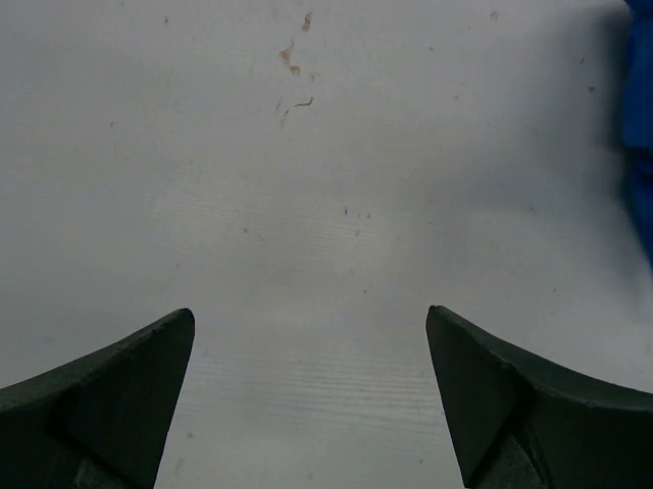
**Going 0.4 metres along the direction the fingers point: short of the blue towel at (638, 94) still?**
No

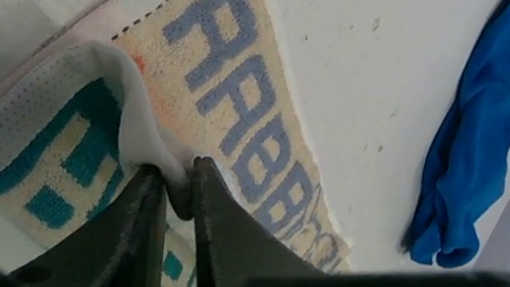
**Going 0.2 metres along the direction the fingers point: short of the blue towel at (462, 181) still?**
No

